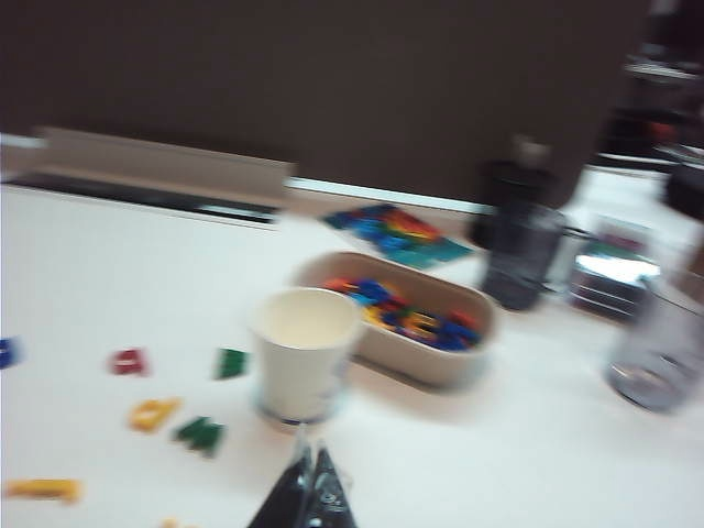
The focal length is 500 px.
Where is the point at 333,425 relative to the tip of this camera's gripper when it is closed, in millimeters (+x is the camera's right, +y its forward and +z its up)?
(-9, 272, -82)

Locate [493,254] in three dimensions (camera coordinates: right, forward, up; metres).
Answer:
(0.144, 0.532, 0.008)

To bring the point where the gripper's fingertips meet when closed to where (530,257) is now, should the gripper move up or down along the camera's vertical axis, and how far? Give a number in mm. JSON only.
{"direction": "up", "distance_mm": 42}

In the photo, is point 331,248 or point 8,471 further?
point 331,248

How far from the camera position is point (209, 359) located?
41.4 cm

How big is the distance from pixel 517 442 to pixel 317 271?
23.1 cm

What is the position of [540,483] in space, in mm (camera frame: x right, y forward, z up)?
(125, 344, -151)

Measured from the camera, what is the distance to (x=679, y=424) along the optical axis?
0.41 meters

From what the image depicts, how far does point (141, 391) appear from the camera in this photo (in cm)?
37.5

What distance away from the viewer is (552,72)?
653mm

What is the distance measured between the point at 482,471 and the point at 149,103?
654mm

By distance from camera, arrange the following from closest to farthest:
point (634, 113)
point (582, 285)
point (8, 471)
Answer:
point (8, 471)
point (582, 285)
point (634, 113)

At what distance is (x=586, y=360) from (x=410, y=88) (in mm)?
413

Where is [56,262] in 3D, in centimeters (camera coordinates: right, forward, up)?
(-30.8, 51.4, 0.0)

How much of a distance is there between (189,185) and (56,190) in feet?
0.55

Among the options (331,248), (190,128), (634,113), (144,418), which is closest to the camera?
(144,418)

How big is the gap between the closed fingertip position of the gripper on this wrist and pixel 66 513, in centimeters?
26.9

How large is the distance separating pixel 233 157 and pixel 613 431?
0.57 meters

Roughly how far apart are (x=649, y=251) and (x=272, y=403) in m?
0.50

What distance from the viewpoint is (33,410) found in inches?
13.63

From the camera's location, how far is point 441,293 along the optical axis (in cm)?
47.6

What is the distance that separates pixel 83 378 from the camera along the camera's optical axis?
0.38 metres

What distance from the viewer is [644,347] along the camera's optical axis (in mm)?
408

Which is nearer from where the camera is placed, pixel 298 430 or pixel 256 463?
pixel 256 463

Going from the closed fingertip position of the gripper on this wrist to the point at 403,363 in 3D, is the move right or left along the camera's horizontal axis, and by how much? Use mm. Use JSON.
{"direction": "right", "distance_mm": 45}

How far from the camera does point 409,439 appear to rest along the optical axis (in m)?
0.36

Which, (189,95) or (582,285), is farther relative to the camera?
(189,95)
